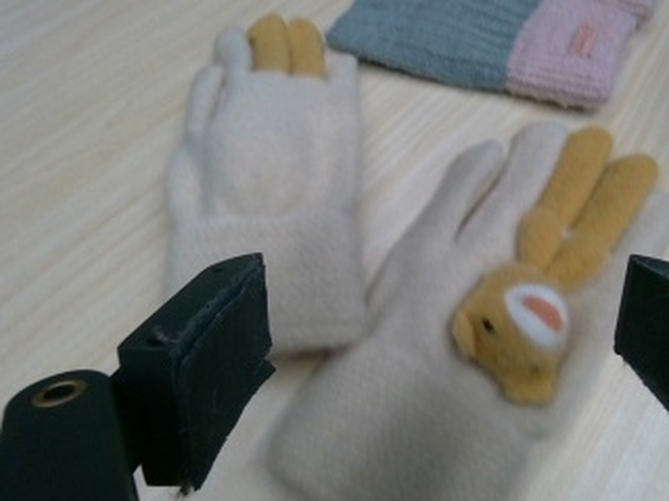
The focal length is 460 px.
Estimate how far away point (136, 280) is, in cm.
18.7
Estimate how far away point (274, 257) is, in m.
0.166
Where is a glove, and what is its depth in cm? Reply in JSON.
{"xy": [264, 172], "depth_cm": 17.9}
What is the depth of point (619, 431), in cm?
16.2
